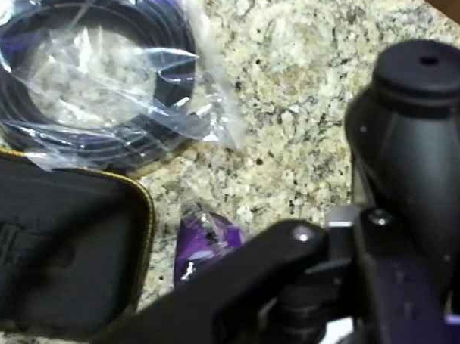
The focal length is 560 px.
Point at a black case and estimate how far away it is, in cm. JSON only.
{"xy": [26, 237], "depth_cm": 32.7}
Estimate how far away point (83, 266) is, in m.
0.337
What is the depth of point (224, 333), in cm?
9.9
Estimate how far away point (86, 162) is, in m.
0.351
